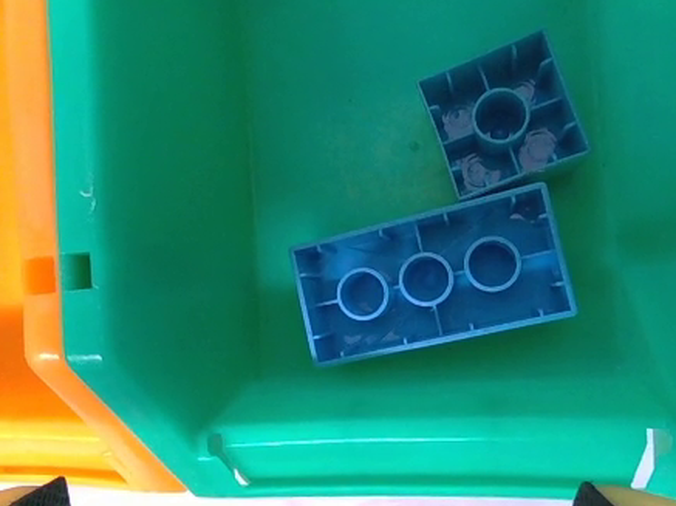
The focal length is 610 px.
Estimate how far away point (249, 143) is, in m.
0.183
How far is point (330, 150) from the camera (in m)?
0.177
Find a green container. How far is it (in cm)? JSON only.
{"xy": [242, 51], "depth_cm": 18.4}
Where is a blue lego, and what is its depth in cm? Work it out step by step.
Location: (472, 268)
Edges: (302, 312), (560, 248)
Size in pixels = √((560 − 302)² + (312 − 248)²) = 266 px
Actual size ≈ 6.3 cm
Distance from the camera = focal length × actual size / size in pixels = 610 × 6.3 / 266 = 14.4 cm
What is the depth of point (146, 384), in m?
0.122
